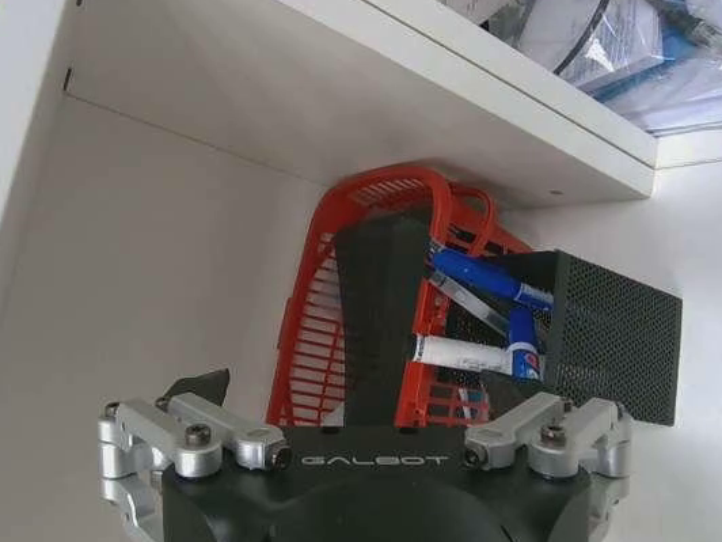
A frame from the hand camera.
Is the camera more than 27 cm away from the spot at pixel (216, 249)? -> yes
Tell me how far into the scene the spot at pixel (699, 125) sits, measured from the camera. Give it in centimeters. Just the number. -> 31.5
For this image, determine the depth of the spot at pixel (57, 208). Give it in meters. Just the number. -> 0.364
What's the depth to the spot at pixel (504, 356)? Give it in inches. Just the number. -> 11.2
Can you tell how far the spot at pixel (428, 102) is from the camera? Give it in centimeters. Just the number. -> 26.7
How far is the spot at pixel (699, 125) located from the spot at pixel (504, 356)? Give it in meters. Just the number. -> 0.180
